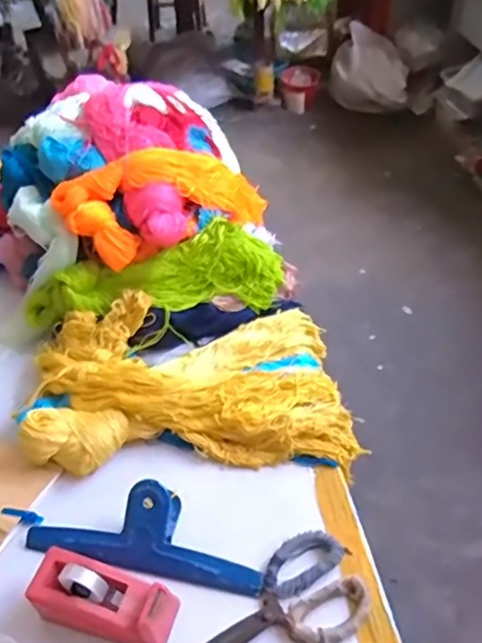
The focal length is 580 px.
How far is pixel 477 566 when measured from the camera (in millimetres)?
1309

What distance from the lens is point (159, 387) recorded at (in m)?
0.824

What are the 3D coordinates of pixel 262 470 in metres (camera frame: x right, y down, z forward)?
(0.029, 0.201, 0.771)

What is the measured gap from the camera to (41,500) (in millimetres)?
757

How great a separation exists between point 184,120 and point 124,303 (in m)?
0.350

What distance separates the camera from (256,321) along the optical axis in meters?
0.921

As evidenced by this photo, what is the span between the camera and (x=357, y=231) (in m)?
2.228

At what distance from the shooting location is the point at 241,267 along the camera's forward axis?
0.943m

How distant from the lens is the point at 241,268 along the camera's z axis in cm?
94.3

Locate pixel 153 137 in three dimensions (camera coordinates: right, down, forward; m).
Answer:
(-0.141, -0.296, 0.936)

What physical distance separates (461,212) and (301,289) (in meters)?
0.931

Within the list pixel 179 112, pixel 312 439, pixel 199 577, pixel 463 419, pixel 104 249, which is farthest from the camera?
pixel 463 419

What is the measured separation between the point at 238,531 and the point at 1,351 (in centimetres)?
51.7

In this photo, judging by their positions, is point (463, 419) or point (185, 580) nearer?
point (185, 580)

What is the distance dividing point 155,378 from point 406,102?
2309mm

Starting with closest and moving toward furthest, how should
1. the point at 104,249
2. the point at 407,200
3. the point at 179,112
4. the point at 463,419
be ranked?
the point at 104,249
the point at 179,112
the point at 463,419
the point at 407,200

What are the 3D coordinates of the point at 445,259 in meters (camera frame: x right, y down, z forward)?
(0.726, -0.221, 2.040)

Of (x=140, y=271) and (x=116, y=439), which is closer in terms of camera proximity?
(x=116, y=439)

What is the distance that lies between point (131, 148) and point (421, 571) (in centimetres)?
109.8

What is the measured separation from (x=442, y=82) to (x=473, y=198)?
0.600 metres

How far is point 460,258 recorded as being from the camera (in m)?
2.057

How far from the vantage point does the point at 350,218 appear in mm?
2313

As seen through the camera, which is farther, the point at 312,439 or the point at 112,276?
the point at 112,276
